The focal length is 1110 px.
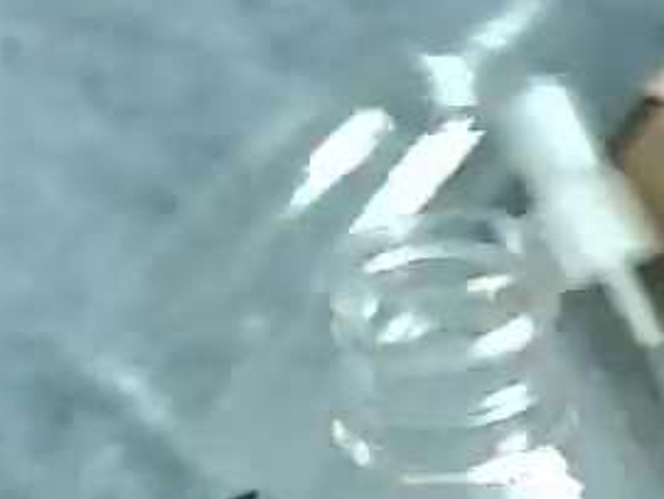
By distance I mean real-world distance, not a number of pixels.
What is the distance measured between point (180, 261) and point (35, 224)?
0.03 meters

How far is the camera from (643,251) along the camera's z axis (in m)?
0.21

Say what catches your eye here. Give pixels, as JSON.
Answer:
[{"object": "clear bottle", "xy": [448, 360]}]

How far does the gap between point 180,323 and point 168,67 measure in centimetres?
5.3

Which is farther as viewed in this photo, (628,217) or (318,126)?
(318,126)

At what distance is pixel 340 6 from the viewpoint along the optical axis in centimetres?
24.2

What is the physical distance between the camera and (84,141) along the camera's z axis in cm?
23.3

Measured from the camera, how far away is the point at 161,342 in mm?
223

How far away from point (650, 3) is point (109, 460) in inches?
5.90

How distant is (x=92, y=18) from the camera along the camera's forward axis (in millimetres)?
240

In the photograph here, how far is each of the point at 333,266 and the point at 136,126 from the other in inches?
1.90

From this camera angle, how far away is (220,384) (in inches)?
8.70

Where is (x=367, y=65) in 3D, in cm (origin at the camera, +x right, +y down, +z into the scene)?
(0.8, -3.9, 23.9)

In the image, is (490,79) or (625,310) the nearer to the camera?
(625,310)

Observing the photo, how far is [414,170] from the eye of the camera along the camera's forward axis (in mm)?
233

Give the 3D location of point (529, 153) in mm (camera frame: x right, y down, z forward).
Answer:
(40, -20, 225)

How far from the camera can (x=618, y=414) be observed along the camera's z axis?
220 millimetres
